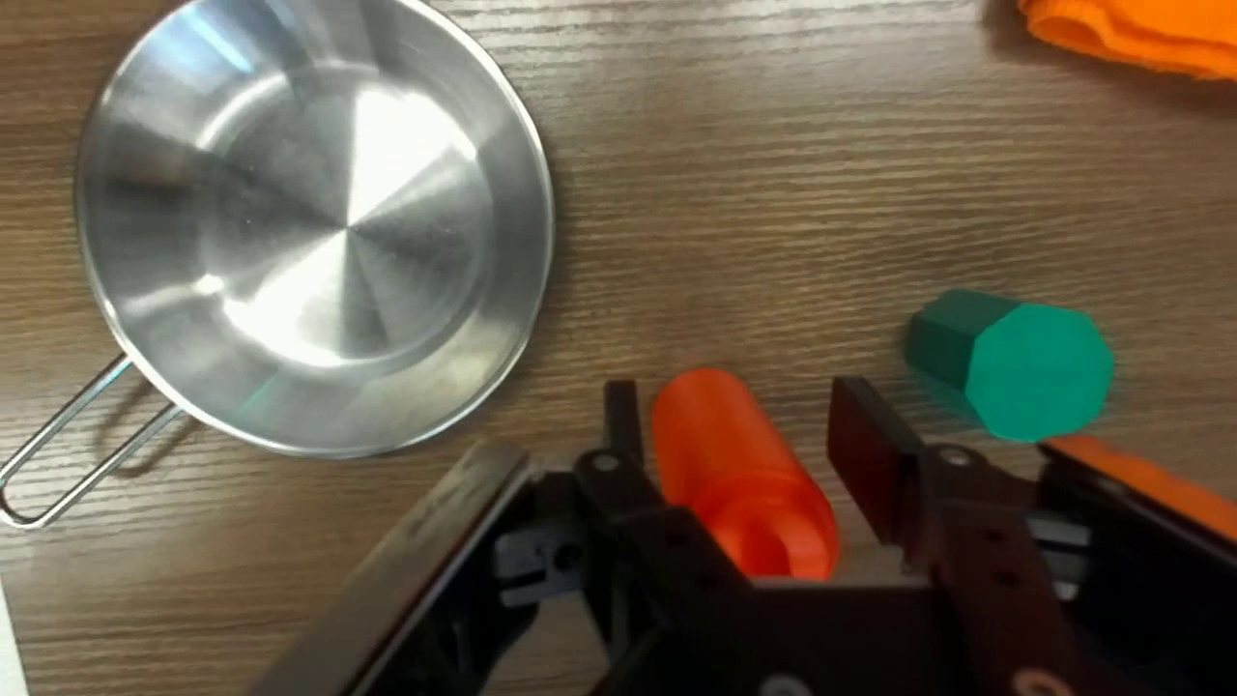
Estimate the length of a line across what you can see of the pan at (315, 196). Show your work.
True size ≈ 13.6 cm
Edge pixels: (83, 264), (549, 264)
Apparent size = 549 - 83 = 466 px
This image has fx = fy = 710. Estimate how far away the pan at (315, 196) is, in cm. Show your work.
Depth = focal length × true size / apparent size = 710 × 13.6 / 466 = 20.7 cm
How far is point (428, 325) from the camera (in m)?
0.238
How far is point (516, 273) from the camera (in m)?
0.224
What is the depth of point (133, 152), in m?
0.212
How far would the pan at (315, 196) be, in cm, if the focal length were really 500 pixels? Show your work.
Depth = focal length × true size / apparent size = 500 × 13.6 / 466 = 14.6 cm
